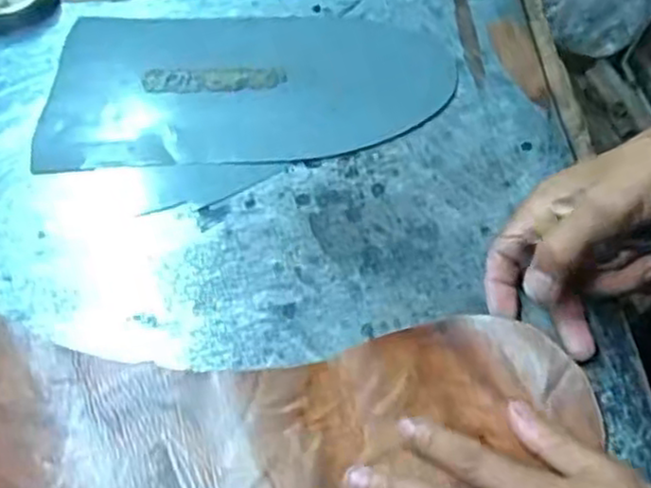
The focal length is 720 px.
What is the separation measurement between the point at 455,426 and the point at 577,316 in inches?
3.82

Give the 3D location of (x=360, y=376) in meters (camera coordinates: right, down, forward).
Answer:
(0.020, 0.076, 0.412)

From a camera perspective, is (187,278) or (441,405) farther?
(187,278)

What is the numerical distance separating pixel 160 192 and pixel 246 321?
12.0cm

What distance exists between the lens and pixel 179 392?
1.326ft

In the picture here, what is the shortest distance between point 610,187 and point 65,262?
328 millimetres

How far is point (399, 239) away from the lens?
474 mm

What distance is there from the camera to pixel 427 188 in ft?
1.628

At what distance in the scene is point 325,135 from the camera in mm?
519

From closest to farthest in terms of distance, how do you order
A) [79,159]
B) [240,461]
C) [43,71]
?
[240,461] < [79,159] < [43,71]

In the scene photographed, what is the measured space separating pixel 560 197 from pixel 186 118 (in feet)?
0.894

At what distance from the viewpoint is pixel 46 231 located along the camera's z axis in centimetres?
47.3

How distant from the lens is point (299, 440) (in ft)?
1.276

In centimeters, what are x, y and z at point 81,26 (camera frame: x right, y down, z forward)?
(-20.3, -18.1, 59.2)

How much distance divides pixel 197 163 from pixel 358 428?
22.4cm

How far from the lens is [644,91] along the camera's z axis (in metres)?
1.770

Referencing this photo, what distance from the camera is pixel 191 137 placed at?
0.521 m

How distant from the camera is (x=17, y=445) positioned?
384mm

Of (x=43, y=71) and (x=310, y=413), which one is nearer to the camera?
(x=310, y=413)

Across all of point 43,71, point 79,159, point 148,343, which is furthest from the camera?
point 43,71

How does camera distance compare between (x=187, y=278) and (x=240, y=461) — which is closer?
(x=240, y=461)

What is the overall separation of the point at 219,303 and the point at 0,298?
0.139 meters

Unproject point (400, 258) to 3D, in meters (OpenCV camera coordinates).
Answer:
(0.048, 0.010, 0.465)
